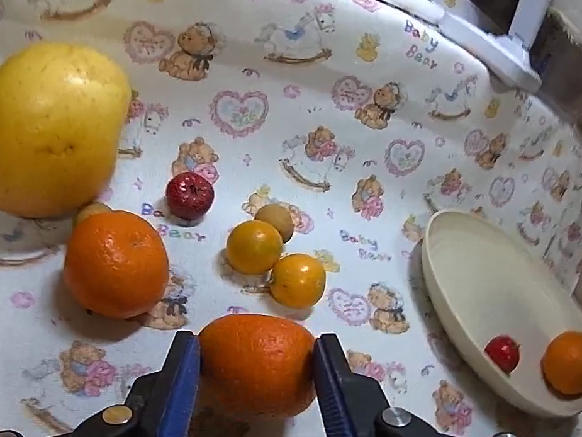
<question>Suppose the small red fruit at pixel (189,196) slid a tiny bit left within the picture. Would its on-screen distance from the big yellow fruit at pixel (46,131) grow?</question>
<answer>no</answer>
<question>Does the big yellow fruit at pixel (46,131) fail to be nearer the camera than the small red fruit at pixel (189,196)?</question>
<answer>no</answer>
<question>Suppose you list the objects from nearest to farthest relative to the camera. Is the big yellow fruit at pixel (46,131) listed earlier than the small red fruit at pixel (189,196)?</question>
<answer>yes</answer>
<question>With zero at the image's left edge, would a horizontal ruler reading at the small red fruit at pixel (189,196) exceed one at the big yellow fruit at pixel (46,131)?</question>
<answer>yes</answer>
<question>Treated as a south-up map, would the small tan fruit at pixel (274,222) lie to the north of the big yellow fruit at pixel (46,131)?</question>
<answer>yes</answer>
